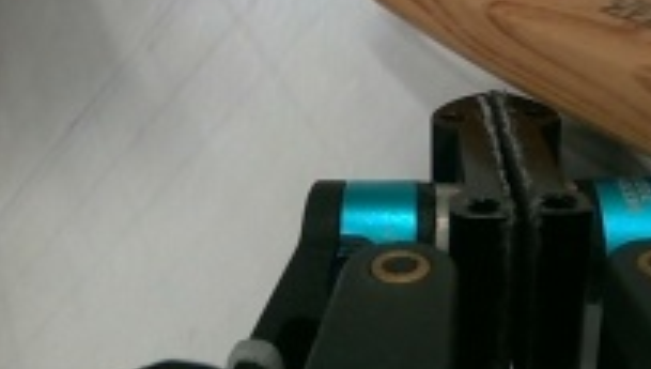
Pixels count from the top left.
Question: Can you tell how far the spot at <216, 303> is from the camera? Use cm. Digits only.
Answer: 14.5

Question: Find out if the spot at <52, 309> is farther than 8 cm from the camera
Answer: yep

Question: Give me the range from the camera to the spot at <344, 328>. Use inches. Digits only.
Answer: 2.4

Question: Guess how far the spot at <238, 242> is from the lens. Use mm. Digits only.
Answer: 146

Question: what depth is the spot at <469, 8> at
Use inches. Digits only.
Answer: 3.9

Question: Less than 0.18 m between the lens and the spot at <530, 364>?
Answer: yep

